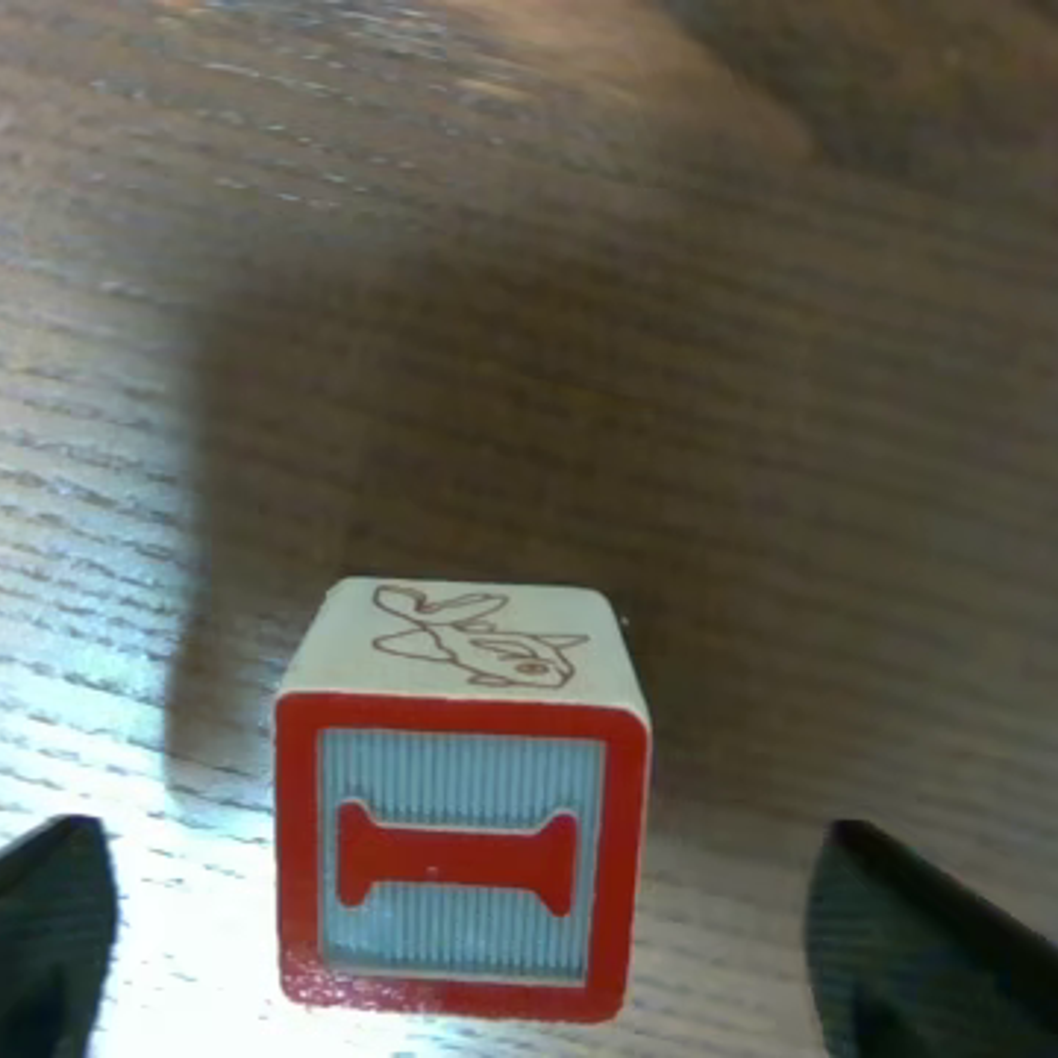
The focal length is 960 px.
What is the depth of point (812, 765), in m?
0.106
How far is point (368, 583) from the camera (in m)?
0.101
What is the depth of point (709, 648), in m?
0.103
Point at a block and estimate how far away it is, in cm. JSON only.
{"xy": [462, 715], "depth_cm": 7.3}
